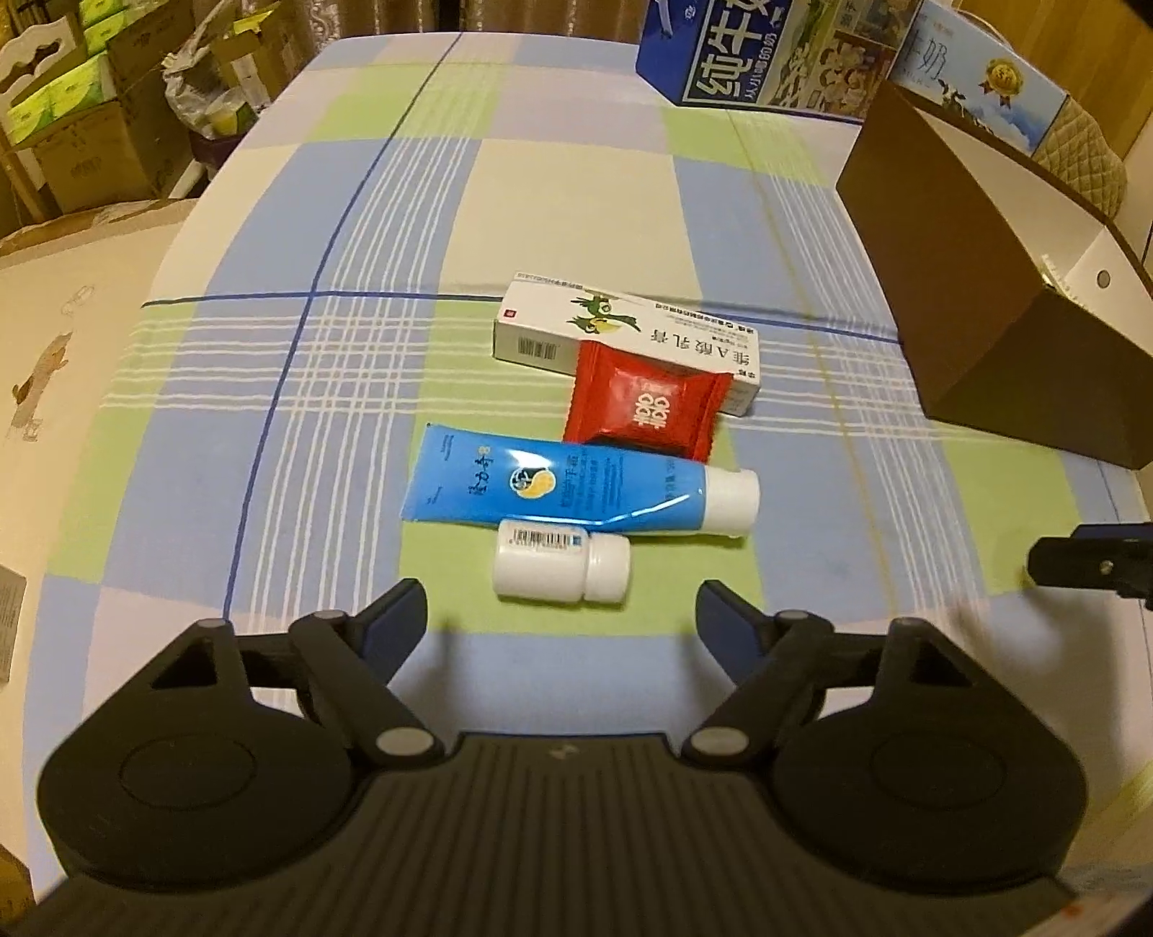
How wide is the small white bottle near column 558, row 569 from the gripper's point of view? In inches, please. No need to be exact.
Approximately 1in.
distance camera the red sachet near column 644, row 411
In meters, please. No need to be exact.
0.22m or so.
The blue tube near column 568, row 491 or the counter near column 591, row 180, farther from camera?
The counter sits farther back.
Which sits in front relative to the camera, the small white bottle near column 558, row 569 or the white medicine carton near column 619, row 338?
I'd say the small white bottle.
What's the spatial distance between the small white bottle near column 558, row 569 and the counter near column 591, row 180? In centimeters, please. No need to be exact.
The distance is about 28cm.
